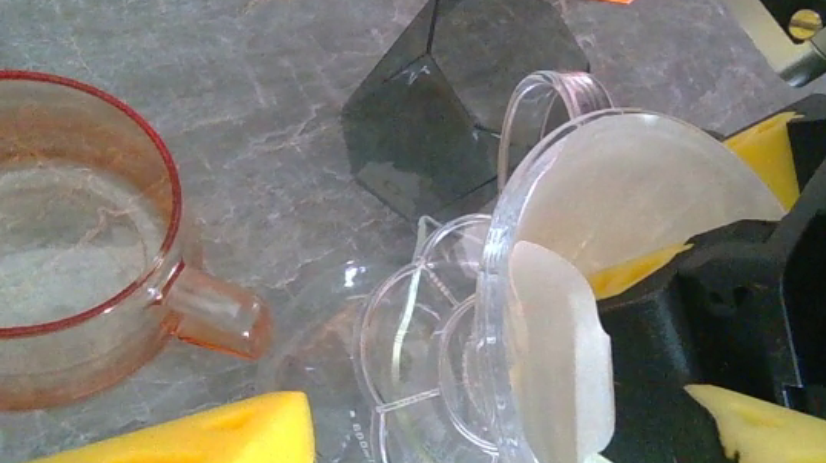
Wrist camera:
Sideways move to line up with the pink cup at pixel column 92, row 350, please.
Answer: Left: 136 mm.
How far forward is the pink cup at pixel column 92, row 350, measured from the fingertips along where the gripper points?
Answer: 90 mm.
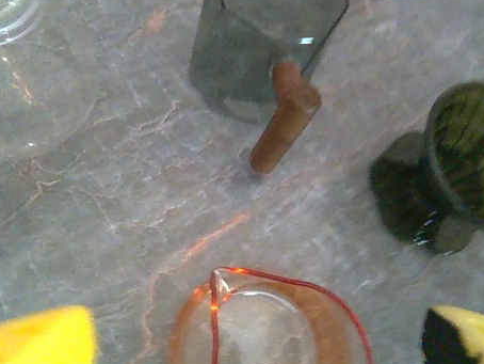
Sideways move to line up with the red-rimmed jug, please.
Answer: Right: 18 mm.
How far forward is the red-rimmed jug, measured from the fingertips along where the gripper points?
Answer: 128 mm.
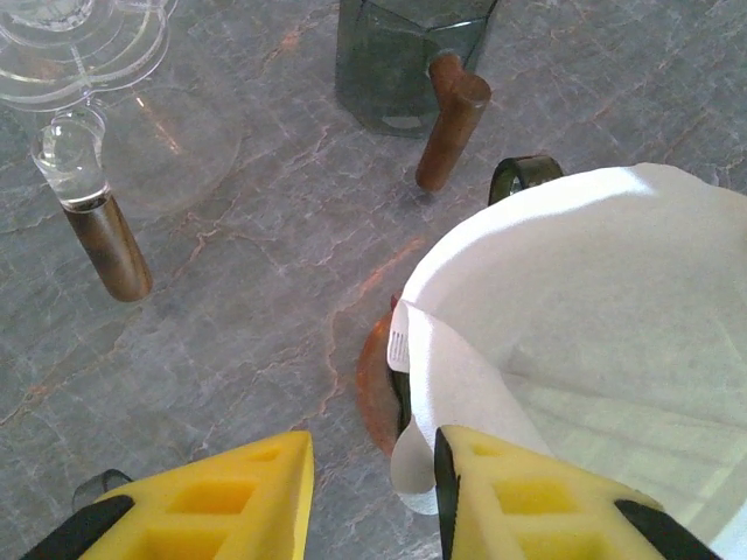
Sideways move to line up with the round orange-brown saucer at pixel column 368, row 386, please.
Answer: Left: 3 mm.
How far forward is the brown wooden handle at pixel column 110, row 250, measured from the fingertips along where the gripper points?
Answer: 124 mm.
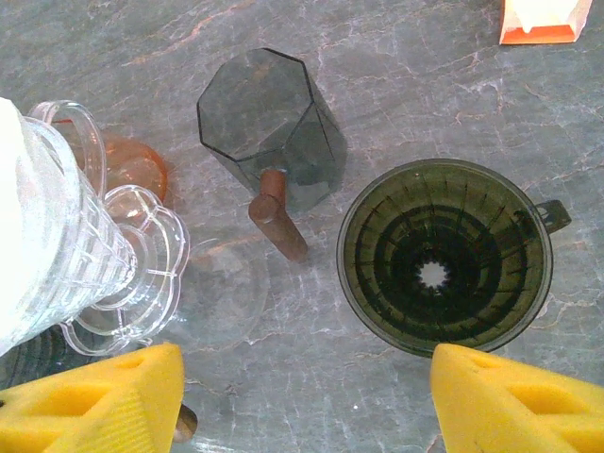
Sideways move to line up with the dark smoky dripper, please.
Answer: Right: 99 mm.
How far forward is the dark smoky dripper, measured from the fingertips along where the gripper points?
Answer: 160 mm.
